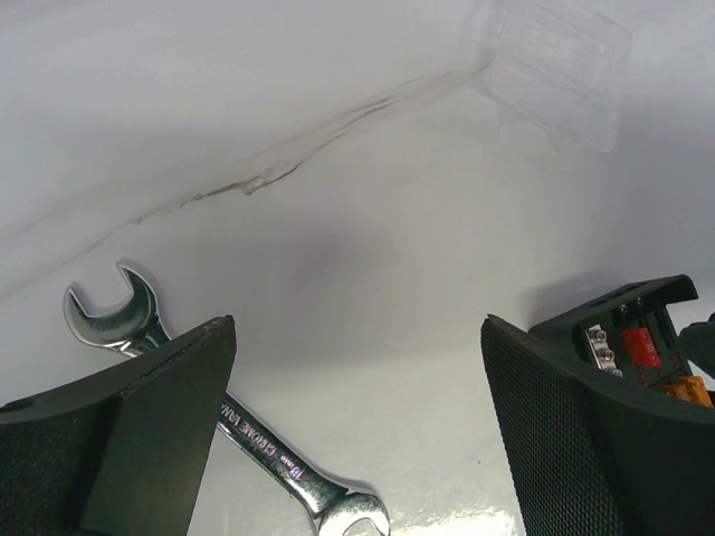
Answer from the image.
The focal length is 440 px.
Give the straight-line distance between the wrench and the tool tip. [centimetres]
9.5

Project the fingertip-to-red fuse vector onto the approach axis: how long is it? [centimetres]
3.1

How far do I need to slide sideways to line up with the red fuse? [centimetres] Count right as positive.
+14.7

